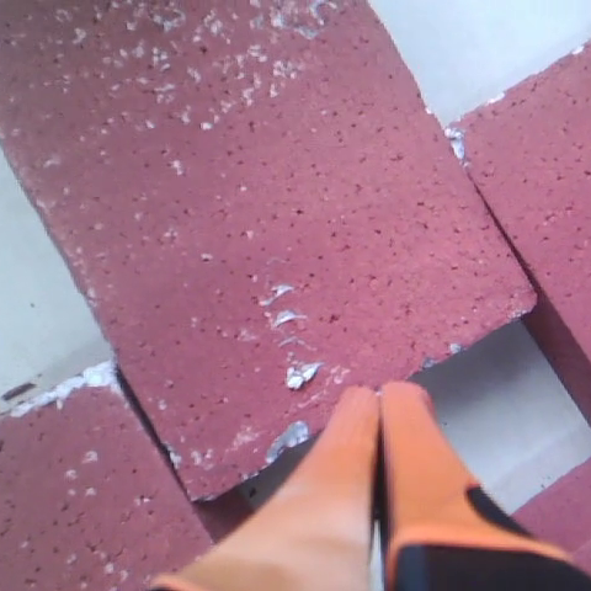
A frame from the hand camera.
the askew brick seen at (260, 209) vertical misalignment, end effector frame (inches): up 1.0
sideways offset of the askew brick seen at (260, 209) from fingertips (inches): left 1.5
